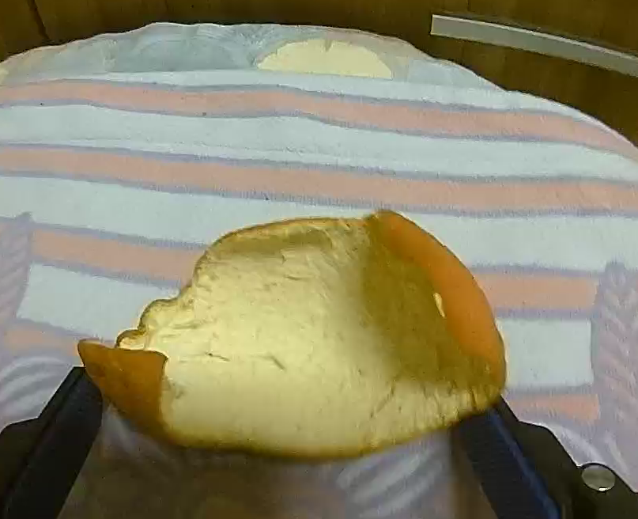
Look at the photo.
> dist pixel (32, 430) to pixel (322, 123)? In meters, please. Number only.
0.134
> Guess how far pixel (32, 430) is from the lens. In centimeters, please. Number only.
7.9
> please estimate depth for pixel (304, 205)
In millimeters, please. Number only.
150
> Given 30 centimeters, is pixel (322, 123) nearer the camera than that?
Yes
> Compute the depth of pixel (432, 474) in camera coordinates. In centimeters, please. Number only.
10.9
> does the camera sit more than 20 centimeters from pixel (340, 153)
No
